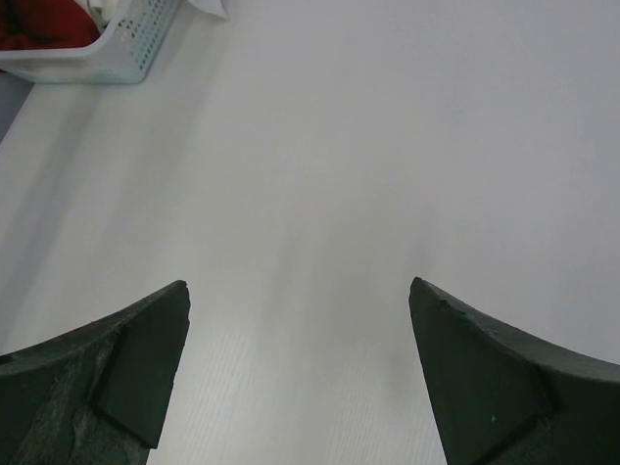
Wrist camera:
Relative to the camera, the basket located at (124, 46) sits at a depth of 53.8 cm.
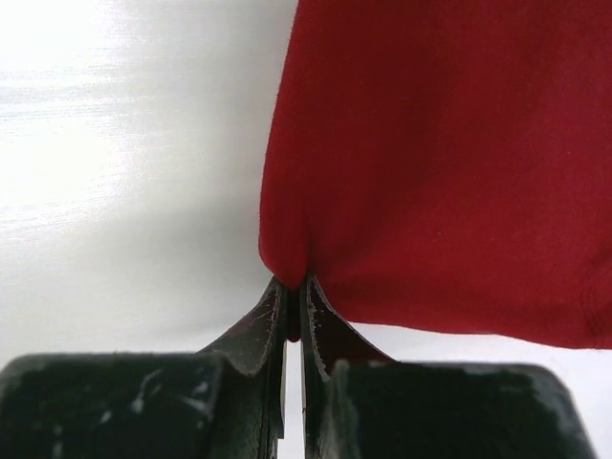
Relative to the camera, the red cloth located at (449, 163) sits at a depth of 14.3 cm.
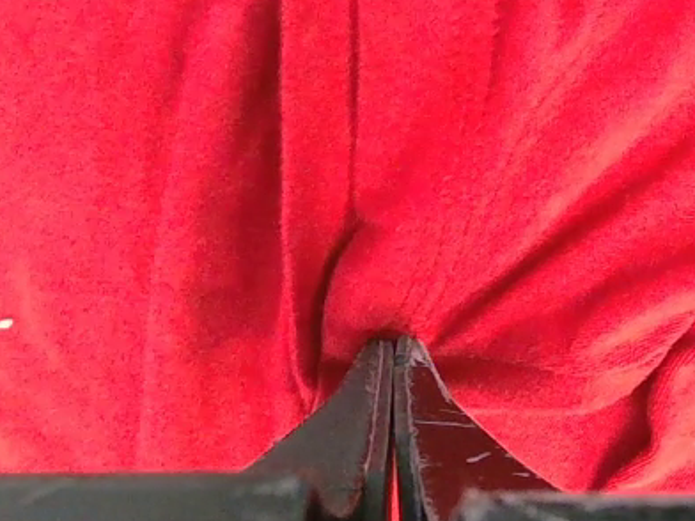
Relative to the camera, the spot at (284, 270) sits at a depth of 14.1 cm.
